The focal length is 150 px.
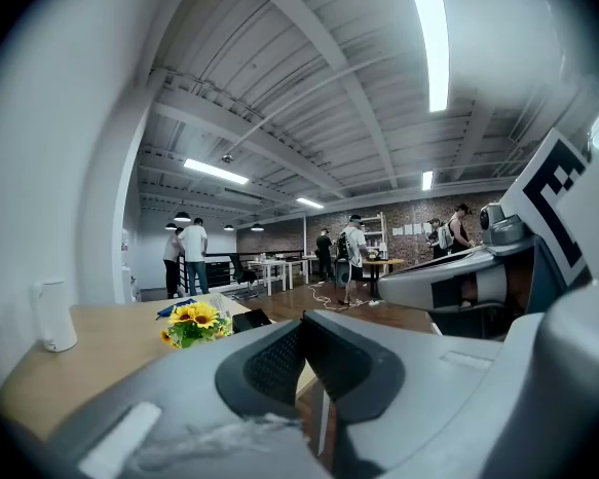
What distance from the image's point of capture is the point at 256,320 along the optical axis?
504 millimetres

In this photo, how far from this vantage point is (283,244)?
6131 mm

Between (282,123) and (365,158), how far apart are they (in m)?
1.958

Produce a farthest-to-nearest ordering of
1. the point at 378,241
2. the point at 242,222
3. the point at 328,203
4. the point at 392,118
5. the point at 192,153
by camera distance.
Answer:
the point at 242,222
the point at 328,203
the point at 378,241
the point at 192,153
the point at 392,118

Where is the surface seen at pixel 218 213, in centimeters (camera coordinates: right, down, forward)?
(-296.5, -94.3, 523.4)

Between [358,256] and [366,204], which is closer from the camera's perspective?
[358,256]

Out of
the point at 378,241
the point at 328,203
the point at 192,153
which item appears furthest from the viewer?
the point at 328,203

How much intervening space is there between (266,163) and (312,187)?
1884 mm

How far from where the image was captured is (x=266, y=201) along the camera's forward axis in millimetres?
5270

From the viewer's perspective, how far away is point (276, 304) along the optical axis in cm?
277.3

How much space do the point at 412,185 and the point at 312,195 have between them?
311.8 centimetres

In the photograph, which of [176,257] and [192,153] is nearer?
[192,153]

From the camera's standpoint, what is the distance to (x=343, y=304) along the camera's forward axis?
2.625 m

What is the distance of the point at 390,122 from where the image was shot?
183.8 centimetres

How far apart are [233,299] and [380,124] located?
13.698 ft

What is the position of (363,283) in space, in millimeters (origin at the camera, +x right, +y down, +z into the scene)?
(1747, 1212, 4016)

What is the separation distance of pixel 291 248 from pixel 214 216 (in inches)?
122.73

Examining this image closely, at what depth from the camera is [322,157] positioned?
2.999m

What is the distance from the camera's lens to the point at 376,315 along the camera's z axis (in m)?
2.077

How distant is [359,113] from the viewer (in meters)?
1.752

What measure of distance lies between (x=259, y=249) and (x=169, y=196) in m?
3.787

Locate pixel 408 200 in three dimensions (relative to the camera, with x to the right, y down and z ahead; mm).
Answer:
(3225, -1120, 3950)
